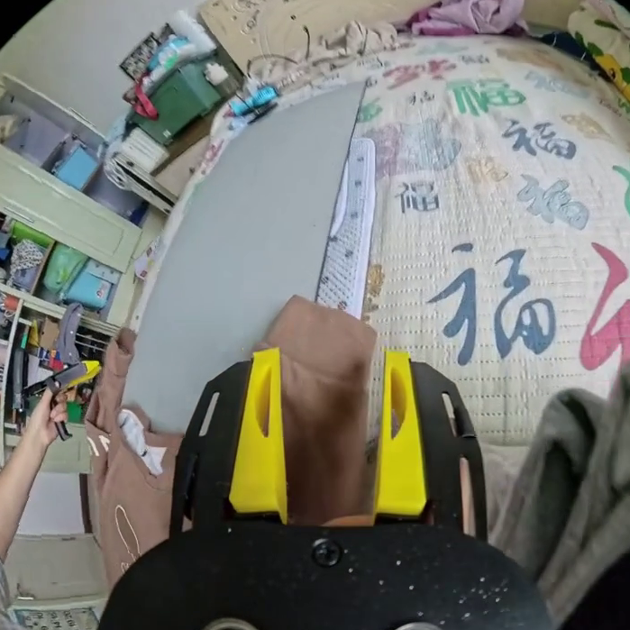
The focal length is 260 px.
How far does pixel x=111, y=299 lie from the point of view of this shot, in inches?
79 inches
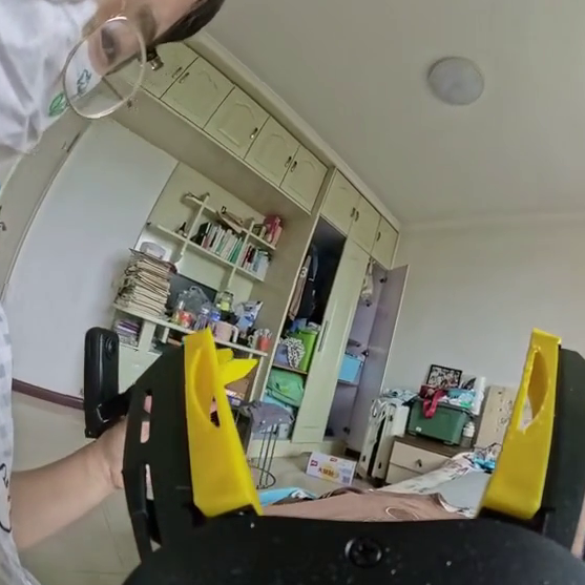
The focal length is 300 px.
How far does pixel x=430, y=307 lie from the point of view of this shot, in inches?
136 inches
